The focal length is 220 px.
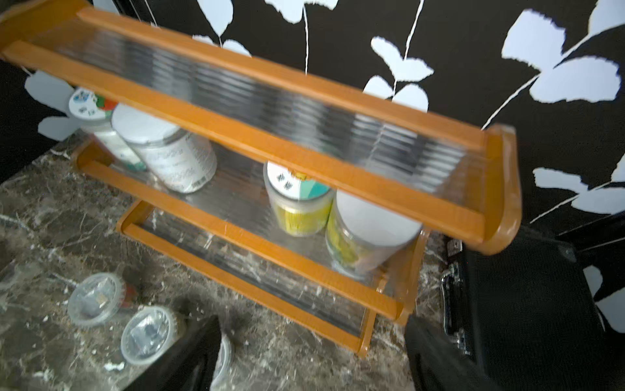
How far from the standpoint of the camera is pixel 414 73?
39.8 cm

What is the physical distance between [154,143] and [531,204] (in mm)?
697

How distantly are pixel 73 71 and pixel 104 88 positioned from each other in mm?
43

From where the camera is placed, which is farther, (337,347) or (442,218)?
(337,347)

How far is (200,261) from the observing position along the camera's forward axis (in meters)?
0.400

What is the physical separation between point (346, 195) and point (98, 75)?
0.260 meters

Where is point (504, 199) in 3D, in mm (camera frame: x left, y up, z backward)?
(-130, 1, -145)

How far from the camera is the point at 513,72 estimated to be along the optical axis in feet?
1.091

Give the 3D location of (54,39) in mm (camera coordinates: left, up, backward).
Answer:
(283, 167, -242)

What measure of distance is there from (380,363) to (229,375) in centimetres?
24.2

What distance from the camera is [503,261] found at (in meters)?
0.380

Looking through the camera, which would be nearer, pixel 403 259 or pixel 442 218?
pixel 442 218

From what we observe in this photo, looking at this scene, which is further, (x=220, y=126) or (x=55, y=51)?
(x=55, y=51)

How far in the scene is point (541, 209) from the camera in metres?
0.475

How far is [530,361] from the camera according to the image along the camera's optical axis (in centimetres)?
31.5

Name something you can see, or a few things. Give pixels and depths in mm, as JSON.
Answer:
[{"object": "flat black case", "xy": [524, 305], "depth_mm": 349}]

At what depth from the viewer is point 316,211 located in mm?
234

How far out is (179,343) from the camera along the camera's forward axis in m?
0.074
